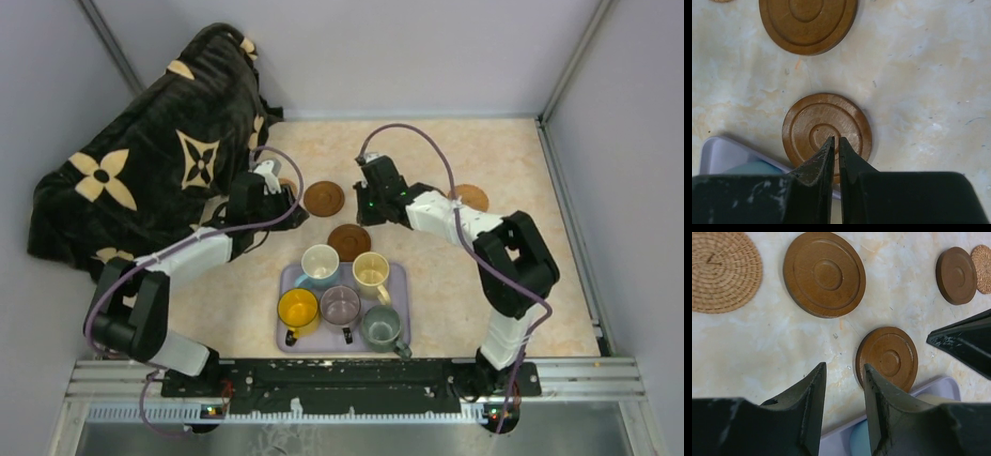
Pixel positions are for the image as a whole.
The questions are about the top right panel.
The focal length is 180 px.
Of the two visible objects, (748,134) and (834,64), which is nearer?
(834,64)

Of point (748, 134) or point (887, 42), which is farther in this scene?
point (748, 134)

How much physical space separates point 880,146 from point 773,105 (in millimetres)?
141

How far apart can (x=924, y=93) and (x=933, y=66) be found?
0.089 ft

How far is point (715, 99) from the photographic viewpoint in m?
0.26

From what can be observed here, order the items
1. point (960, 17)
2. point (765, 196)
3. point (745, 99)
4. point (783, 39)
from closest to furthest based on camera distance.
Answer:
point (765, 196)
point (960, 17)
point (783, 39)
point (745, 99)

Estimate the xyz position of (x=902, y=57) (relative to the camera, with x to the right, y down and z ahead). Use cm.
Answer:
(6.1, -5.6, 18.2)

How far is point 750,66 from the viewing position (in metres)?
0.23

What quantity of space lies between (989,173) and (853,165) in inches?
7.00

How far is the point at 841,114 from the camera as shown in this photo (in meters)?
0.20

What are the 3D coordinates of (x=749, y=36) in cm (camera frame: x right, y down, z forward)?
(-11.3, -9.5, 22.3)

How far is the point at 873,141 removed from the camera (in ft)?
0.68

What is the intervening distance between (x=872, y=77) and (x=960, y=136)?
107 mm

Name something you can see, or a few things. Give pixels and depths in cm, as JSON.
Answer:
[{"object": "wooden coaster", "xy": [826, 122], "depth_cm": 20.9}]

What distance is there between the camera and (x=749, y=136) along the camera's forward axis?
25.2cm

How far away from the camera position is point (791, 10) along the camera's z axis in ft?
0.64

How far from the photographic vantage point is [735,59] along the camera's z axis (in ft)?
0.77

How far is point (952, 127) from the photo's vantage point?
18.3 cm
